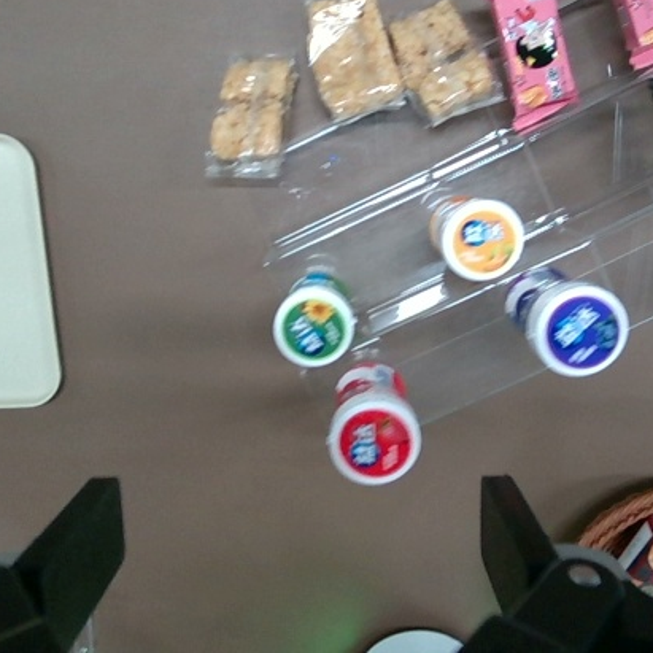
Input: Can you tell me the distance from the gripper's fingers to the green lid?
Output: That's about 27.1 centimetres.
